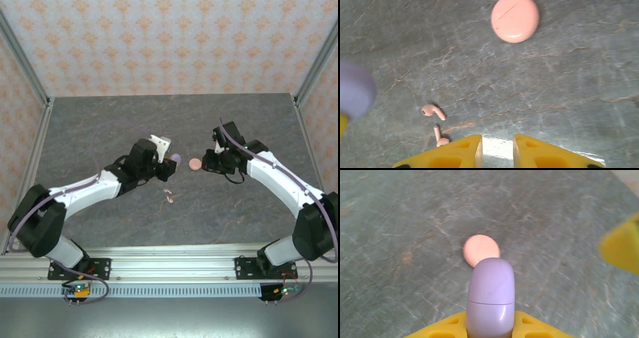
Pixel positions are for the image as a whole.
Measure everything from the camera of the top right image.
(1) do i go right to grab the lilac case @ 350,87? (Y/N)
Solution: N
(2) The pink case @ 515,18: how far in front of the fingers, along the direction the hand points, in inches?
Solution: 5.1in
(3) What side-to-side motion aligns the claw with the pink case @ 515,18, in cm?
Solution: right: 1.7cm
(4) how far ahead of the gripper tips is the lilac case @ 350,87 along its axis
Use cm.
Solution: 3.3cm
